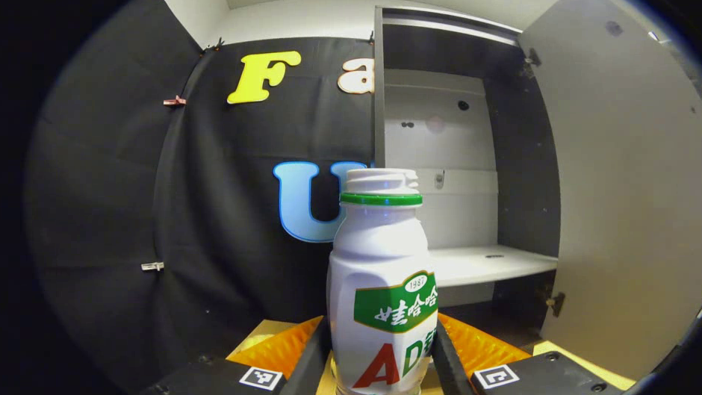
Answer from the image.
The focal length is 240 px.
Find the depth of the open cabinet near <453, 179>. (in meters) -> ~0.621 m
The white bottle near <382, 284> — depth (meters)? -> ~0.084 m
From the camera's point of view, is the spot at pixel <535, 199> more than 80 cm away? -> No
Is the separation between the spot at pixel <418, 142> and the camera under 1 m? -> Yes
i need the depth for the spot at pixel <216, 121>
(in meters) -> ~0.803 m
